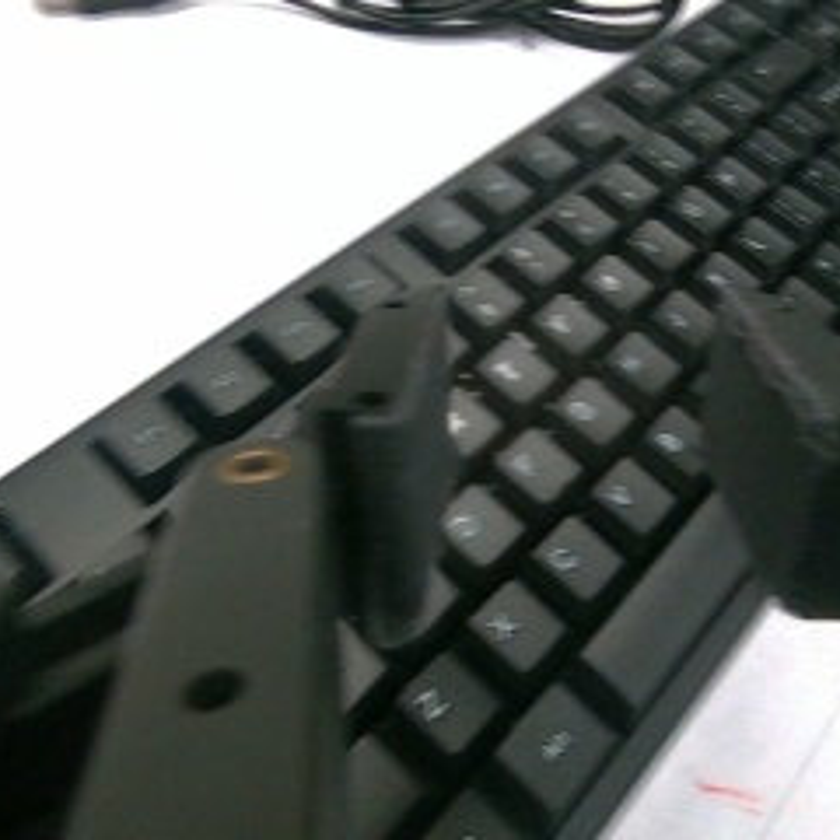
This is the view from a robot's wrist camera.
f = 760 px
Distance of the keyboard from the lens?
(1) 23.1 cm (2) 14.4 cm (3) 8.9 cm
1

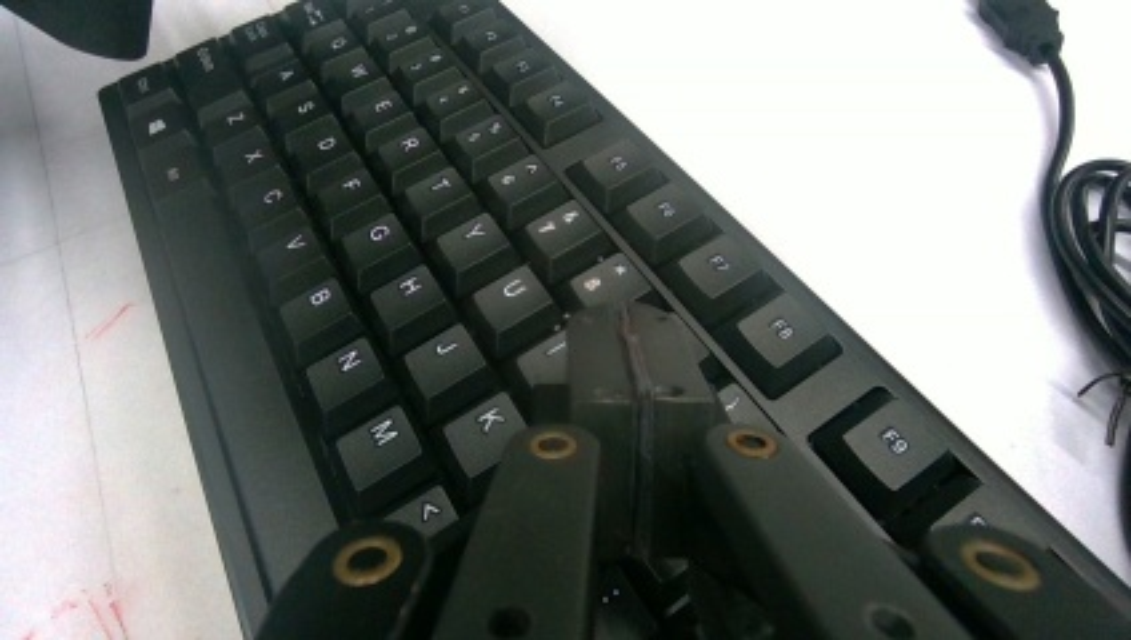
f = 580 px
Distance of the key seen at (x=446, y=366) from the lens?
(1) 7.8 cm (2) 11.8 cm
2

